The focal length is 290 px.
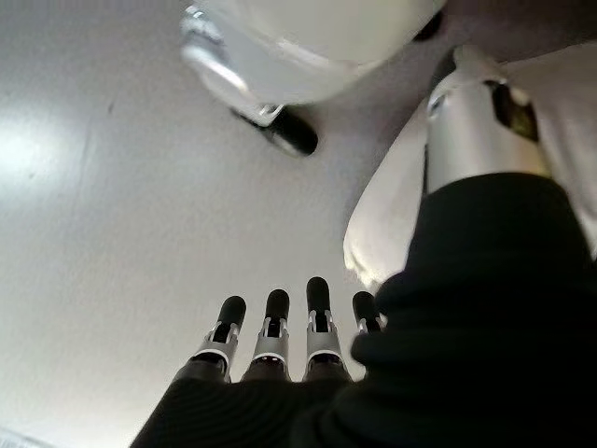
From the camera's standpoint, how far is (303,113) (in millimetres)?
373

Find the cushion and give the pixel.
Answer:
[378,234]

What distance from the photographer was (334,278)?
41.0 centimetres

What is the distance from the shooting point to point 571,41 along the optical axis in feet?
1.199
